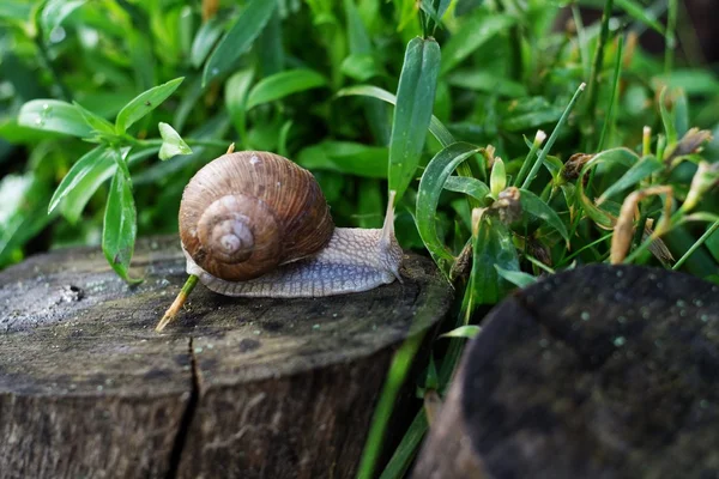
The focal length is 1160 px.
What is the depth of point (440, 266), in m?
0.296
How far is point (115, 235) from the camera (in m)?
0.305
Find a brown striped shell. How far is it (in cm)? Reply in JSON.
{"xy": [252, 214], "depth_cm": 28.9}
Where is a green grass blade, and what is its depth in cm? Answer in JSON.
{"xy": [412, 111], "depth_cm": 27.8}
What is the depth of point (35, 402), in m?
0.256
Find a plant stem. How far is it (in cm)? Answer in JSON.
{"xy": [612, 94], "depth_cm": 30.6}
